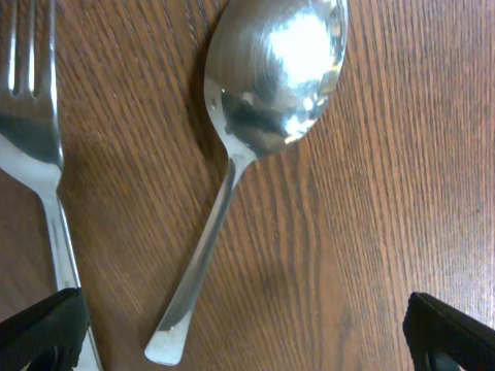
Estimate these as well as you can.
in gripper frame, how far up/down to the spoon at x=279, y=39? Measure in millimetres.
Up by 69 mm.
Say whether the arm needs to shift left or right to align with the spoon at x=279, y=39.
Right.
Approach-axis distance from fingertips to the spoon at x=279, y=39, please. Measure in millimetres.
Approx. 40 mm.
